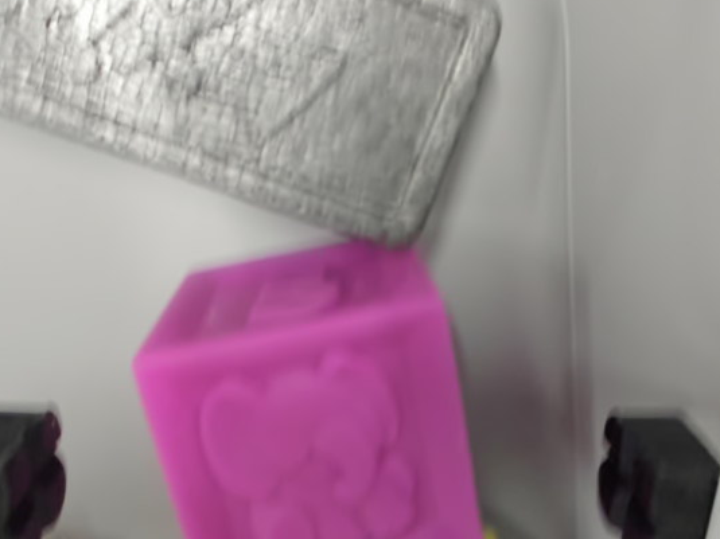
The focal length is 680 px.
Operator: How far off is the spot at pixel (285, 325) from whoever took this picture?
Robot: 4.8 in
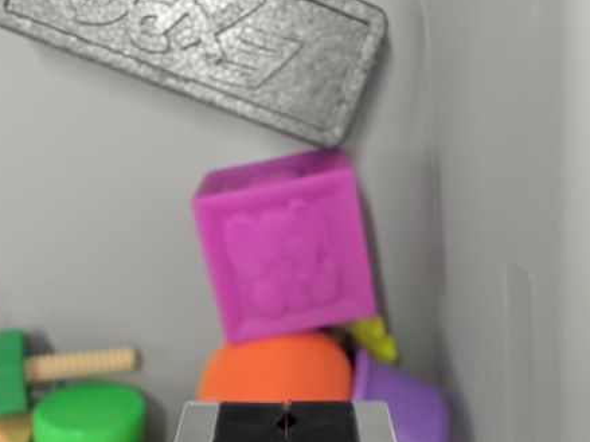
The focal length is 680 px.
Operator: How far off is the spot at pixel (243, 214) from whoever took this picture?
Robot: 9.0 in
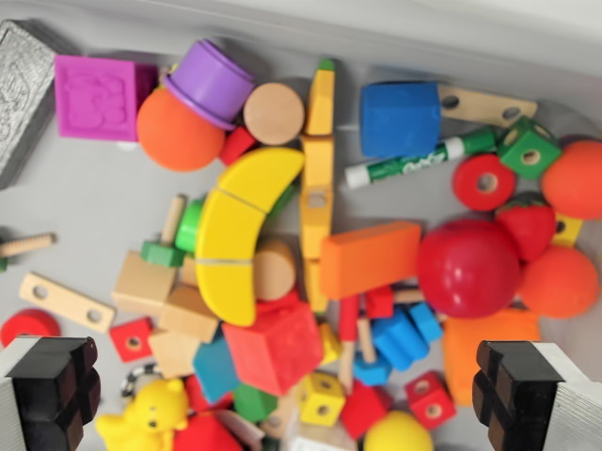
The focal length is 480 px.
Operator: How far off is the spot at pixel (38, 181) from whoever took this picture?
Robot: 15.7 in
